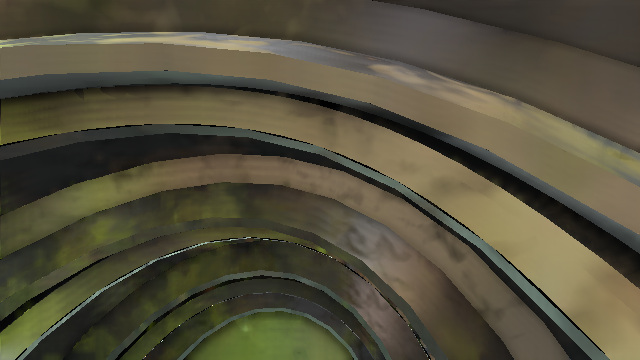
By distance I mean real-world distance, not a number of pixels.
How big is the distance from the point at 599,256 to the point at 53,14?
27.9cm

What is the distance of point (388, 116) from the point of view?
0.120 meters

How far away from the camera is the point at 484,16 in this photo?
0.420 feet

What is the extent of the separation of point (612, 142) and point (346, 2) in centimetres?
14.7

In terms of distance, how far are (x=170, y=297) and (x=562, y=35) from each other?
0.437 metres

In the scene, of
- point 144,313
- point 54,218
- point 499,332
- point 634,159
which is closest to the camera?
point 634,159

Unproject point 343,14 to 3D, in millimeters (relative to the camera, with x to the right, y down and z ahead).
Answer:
(14, -100, 148)

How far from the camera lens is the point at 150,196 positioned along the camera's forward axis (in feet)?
0.832

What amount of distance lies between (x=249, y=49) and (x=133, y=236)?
0.645 feet

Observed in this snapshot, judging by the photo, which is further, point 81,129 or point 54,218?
point 54,218

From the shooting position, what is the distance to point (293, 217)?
23.7cm

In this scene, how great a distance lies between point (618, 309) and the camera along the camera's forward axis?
3.25 inches

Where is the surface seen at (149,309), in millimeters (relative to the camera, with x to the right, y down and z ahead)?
(-218, 166, 313)

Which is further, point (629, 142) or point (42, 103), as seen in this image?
point (42, 103)

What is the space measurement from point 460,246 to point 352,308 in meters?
0.178

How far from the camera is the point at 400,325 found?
0.326 m

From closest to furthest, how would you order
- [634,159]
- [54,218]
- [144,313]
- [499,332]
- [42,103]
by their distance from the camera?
[634,159]
[42,103]
[499,332]
[54,218]
[144,313]

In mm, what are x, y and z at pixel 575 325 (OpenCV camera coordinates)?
(98, 56, 94)

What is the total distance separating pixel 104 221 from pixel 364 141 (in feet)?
0.824

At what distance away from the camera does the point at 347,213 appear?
0.831 feet

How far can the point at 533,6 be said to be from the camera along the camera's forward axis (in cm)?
11.6

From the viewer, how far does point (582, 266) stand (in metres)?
0.090

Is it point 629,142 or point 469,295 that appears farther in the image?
point 469,295
